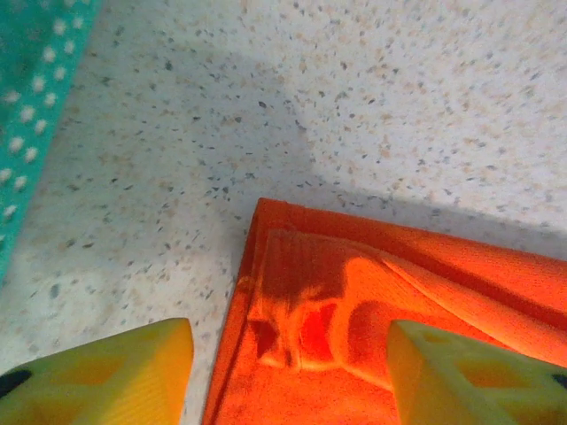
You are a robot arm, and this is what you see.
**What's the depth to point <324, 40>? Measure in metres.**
0.164 metres.

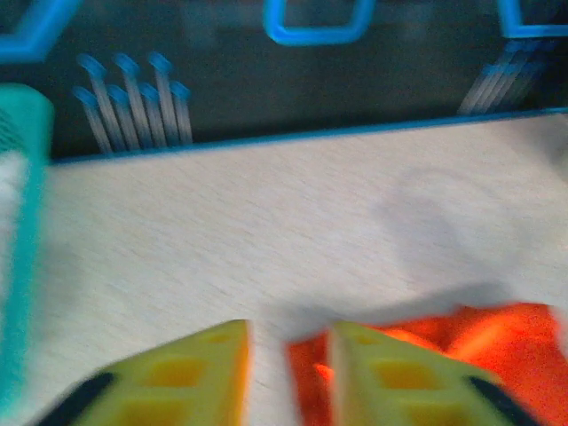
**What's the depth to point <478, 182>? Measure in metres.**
0.532 metres.

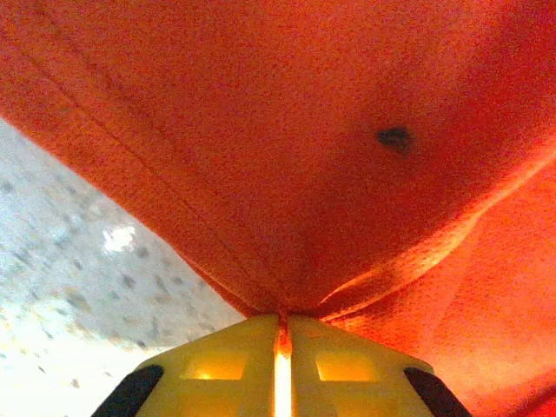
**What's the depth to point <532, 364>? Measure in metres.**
0.104 metres.

